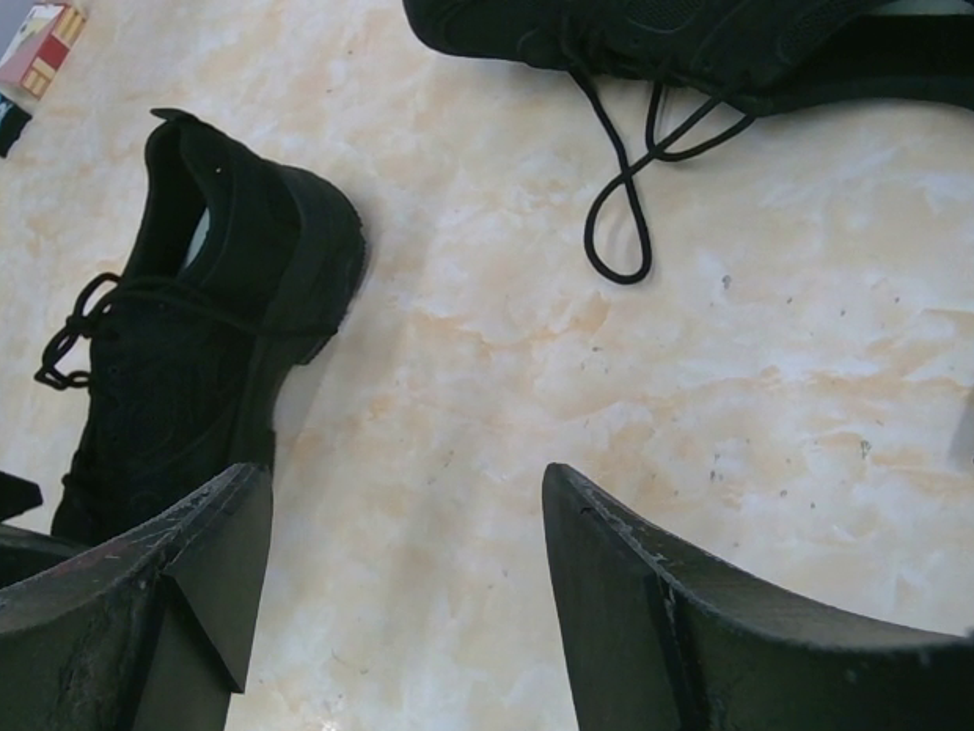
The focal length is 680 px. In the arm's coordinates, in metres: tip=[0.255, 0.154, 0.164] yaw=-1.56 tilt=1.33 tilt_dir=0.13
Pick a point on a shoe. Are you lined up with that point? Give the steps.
Shoe: pixel (217, 313)
Going straight down, the gripper lands at: (576, 575)
Error right in the image ≈ -0.130 m
Error up in the image ≈ 0.111 m
Image right, in the arm's axes = (cos(yaw), sin(yaw)) = (cos(-1.56), sin(-1.56)) = (0.011, -1.000)
Image up, in the arm's axes = (-sin(yaw), cos(yaw)) = (1.000, 0.011)
Move = error right × image right + error up × image up = -0.130 × (0.011, -1.000) + 0.111 × (1.000, 0.011) = (0.110, 0.131) m
Goal = tip + move = (0.255, 0.154) + (0.110, 0.131) = (0.365, 0.285) m
Length of the move = √(0.110² + 0.131²) = 0.171 m
Lined up (within 0.02 m)? 0.171 ≥ 0.02, so no
